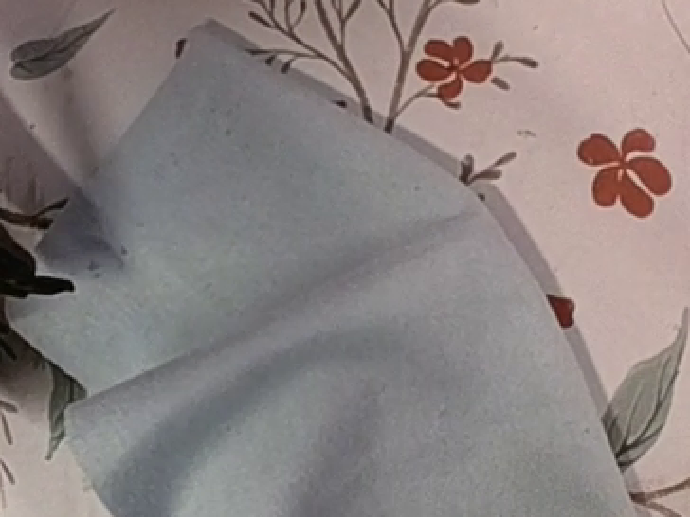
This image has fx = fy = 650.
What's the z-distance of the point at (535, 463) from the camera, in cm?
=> 10.2cm.
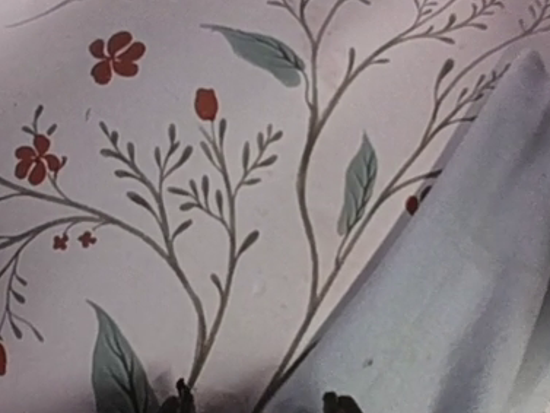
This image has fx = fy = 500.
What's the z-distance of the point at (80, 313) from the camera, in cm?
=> 10.7cm.
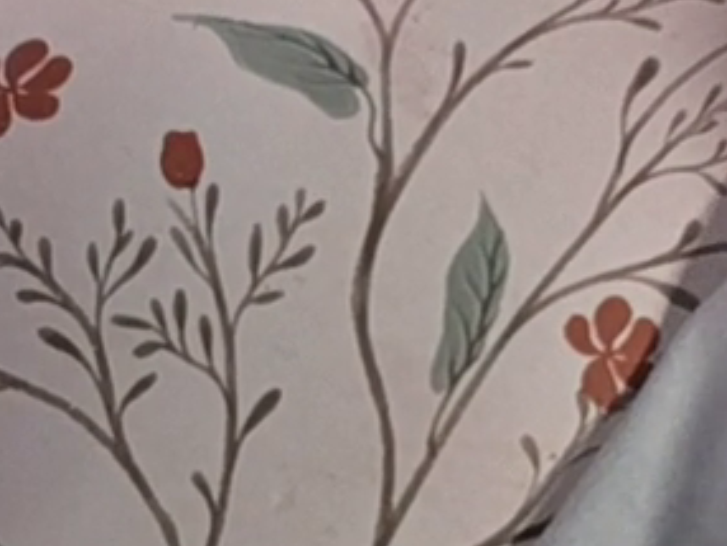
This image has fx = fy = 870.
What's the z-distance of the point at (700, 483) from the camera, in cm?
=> 10.9cm.
